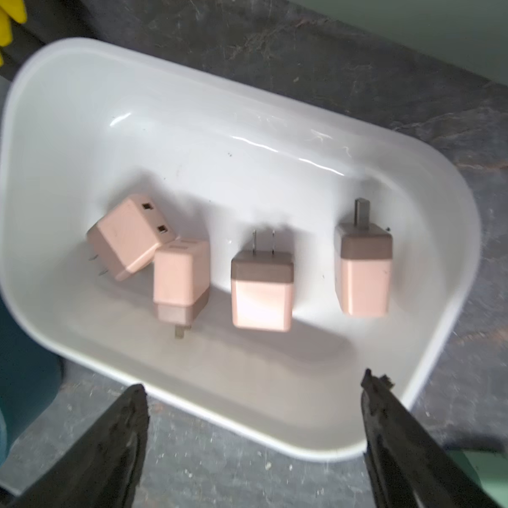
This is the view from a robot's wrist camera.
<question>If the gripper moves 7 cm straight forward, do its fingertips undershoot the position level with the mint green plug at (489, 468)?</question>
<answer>No</answer>
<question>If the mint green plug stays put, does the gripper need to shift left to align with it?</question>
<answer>No</answer>
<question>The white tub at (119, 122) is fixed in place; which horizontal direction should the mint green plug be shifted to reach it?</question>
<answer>Left</answer>
